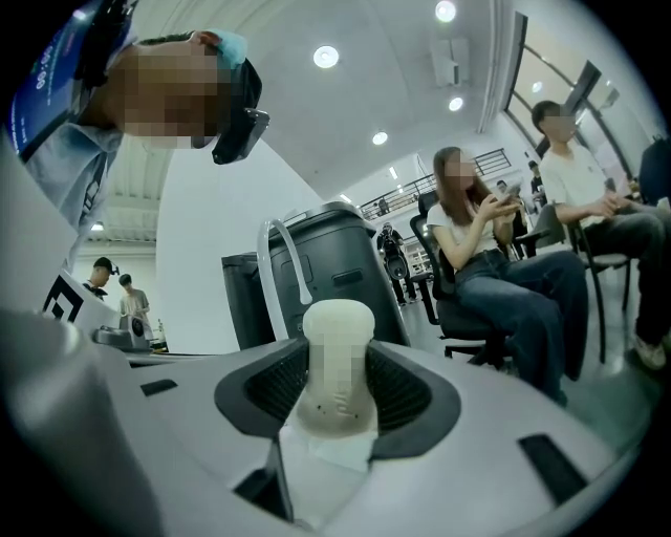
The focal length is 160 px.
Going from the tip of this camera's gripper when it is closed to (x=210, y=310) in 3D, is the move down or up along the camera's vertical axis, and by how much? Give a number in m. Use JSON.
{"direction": "down", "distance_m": 0.096}

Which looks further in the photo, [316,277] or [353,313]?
[316,277]

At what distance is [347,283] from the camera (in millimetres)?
604

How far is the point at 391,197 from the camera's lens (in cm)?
448.7

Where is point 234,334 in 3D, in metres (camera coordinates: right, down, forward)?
(-0.364, 0.241, 0.480)

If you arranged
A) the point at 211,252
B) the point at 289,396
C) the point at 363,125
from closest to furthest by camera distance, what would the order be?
the point at 289,396
the point at 211,252
the point at 363,125

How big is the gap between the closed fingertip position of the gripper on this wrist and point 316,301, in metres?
0.540

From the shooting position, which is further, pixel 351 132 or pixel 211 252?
pixel 351 132

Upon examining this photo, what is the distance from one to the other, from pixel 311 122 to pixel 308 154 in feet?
3.238

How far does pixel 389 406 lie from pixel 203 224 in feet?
2.338

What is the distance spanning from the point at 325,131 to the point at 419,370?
4.764 metres

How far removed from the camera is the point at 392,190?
4525 mm

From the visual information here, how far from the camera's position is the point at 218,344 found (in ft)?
1.379

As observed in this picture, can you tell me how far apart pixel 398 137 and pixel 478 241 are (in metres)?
4.651

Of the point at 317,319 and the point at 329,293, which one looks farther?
the point at 329,293

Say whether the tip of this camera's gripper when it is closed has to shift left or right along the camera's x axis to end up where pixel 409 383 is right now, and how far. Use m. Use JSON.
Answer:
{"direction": "right", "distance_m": 0.040}

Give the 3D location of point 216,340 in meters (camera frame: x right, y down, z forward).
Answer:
(-0.397, 0.245, 0.420)

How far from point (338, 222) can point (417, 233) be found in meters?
0.573

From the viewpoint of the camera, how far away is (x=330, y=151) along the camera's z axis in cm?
391.1

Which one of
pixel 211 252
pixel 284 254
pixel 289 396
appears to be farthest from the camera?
pixel 284 254

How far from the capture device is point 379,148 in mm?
3836

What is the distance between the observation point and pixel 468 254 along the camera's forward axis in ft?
1.771

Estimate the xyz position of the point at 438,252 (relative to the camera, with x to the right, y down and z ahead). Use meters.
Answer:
(0.576, -0.079, 0.803)

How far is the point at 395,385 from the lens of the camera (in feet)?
0.222

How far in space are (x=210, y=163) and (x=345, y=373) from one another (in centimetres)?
93.0

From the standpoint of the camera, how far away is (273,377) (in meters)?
0.063

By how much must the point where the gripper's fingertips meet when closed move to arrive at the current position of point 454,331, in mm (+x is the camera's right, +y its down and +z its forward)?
(400, 167, 329)
